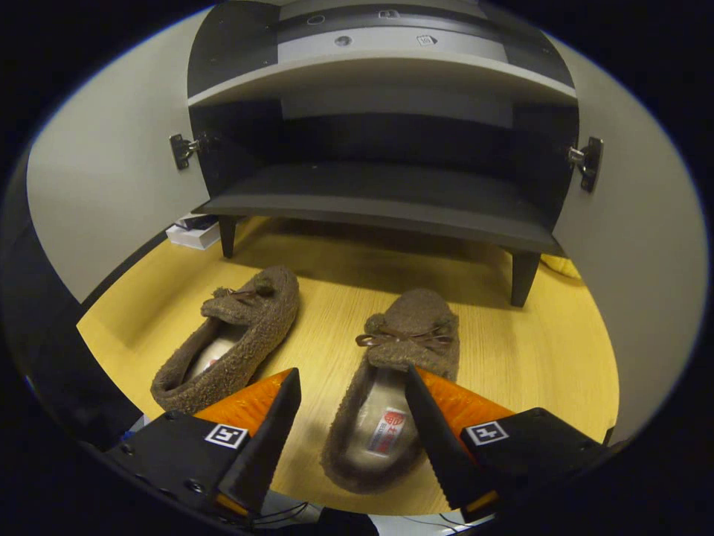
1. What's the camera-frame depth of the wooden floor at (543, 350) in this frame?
21 centimeters
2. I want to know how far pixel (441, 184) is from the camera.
31 centimeters
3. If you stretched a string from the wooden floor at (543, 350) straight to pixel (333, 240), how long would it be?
37 centimeters
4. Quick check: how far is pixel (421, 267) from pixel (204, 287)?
33 centimeters
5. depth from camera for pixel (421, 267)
34 centimeters
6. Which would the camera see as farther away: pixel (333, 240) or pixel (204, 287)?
pixel (333, 240)
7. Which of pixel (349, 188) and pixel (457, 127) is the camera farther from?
pixel (457, 127)
